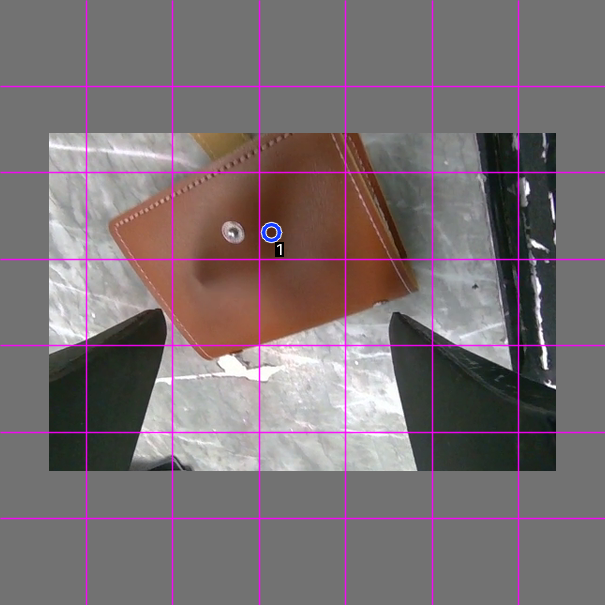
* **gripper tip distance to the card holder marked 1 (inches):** 1.3
